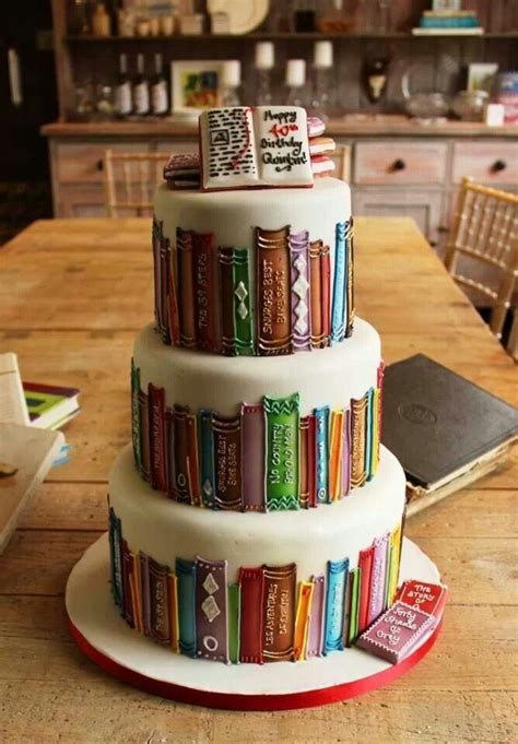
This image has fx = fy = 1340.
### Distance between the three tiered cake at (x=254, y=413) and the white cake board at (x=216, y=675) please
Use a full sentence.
In the real scene, the three tiered cake at (x=254, y=413) and the white cake board at (x=216, y=675) are separated by 0.222 m, point to point.

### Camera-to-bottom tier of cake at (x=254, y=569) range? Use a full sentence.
The z-distance from the camera to the bottom tier of cake at (x=254, y=569) is 1.103 m.

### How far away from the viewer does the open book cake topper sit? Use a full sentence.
Seen from the camera, the open book cake topper lies at a depth of 1.087 m.

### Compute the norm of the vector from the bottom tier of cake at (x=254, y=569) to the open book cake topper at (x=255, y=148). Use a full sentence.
In the real scene, the bottom tier of cake at (x=254, y=569) and the open book cake topper at (x=255, y=148) are separated by 0.345 m, point to point.

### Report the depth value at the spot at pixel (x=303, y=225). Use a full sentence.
The range from the camera to the spot at pixel (x=303, y=225) is 1.084 m.

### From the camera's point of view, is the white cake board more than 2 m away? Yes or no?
No

